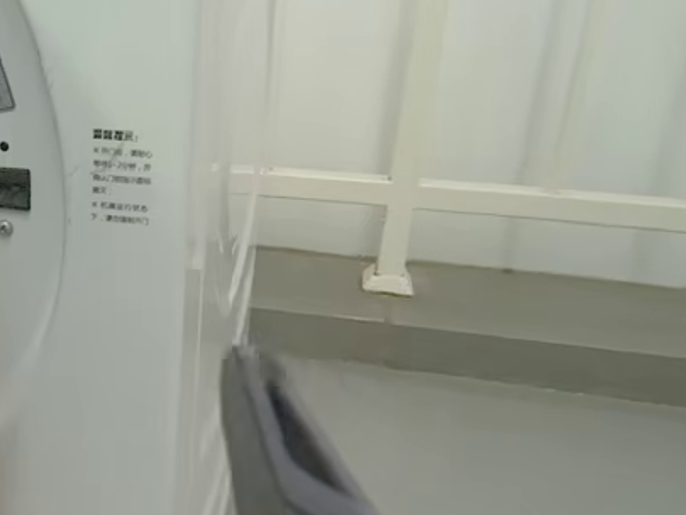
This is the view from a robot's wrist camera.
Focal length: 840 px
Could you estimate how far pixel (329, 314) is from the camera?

Around 1.24 meters

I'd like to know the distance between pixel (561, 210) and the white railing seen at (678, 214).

Around 0.14 meters

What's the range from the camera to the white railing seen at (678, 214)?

Around 1.30 meters

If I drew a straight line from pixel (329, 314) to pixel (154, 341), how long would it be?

Around 0.84 meters

